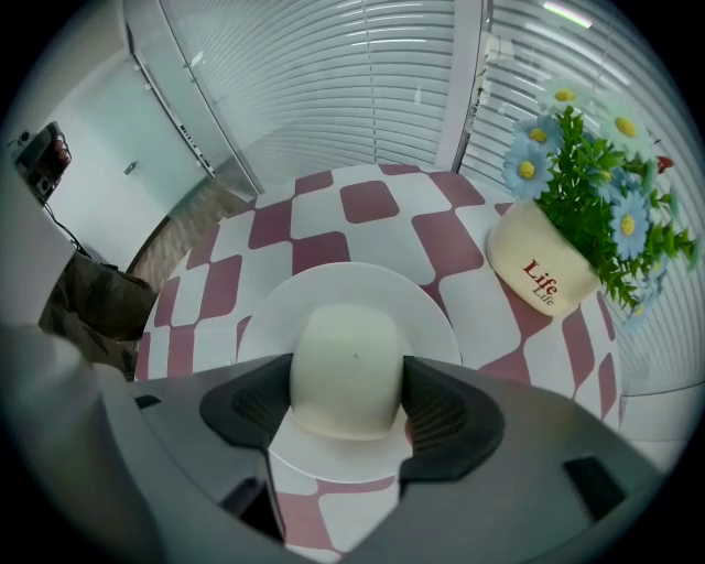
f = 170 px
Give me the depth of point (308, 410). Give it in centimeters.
7.7
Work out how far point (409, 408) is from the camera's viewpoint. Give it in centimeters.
7.4
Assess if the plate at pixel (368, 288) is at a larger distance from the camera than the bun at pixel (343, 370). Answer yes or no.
yes
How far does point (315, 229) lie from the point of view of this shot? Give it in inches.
7.6
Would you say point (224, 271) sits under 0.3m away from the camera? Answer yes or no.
yes
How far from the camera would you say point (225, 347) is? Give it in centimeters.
14.2
